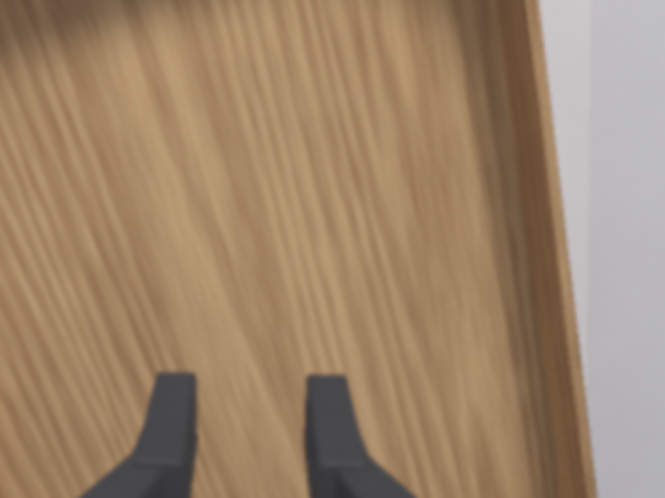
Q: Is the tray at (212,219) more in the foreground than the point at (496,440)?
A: Yes.
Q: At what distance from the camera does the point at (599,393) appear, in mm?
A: 278
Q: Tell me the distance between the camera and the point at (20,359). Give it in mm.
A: 248
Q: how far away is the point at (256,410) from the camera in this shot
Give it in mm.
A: 264
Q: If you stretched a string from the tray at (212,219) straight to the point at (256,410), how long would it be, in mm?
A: 77
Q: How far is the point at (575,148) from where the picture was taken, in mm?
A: 244
